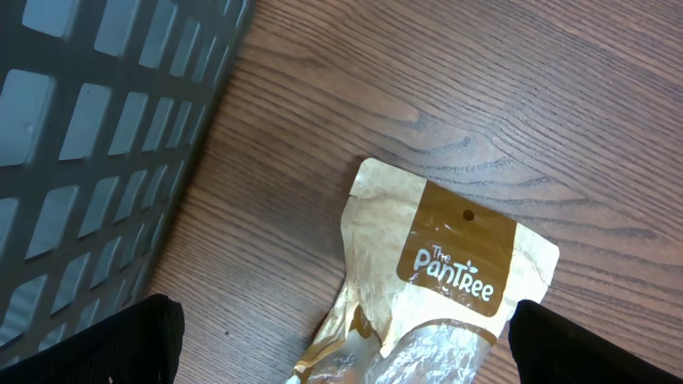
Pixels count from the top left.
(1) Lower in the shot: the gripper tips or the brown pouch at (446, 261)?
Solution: the gripper tips
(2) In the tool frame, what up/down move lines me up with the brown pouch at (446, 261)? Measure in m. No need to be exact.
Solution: 0.06 m down
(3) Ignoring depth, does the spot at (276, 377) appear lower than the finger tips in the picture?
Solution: yes
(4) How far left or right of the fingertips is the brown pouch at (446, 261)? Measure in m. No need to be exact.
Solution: 0.06 m to the right
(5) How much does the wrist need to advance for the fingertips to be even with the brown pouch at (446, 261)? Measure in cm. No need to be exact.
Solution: 10 cm
